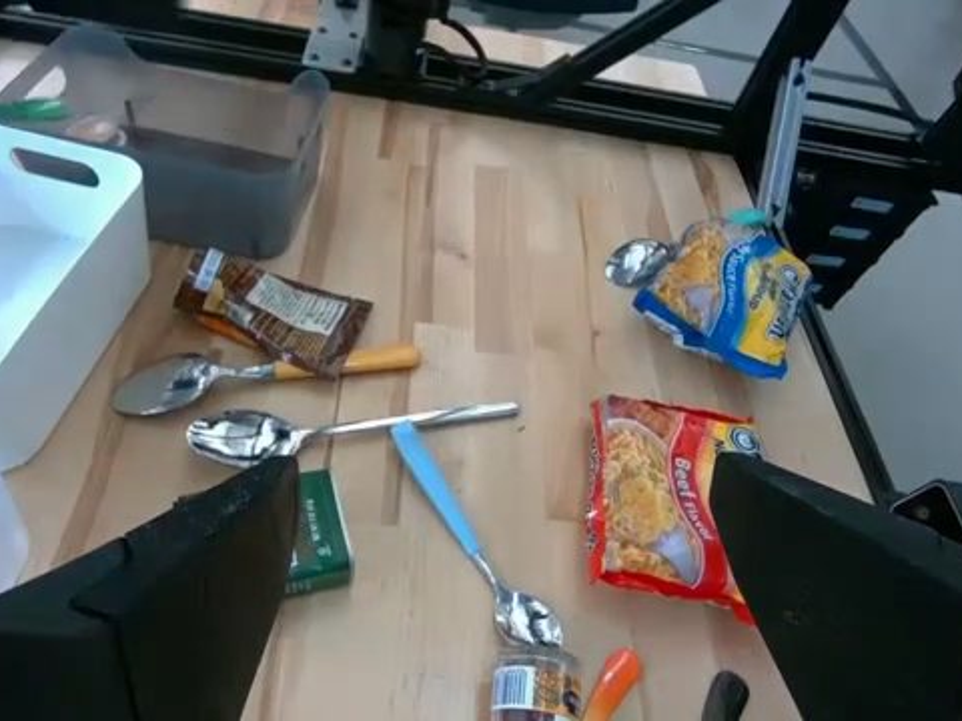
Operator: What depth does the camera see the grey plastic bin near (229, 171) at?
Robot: around 432 mm
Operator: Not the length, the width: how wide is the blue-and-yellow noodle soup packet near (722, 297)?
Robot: around 103 mm
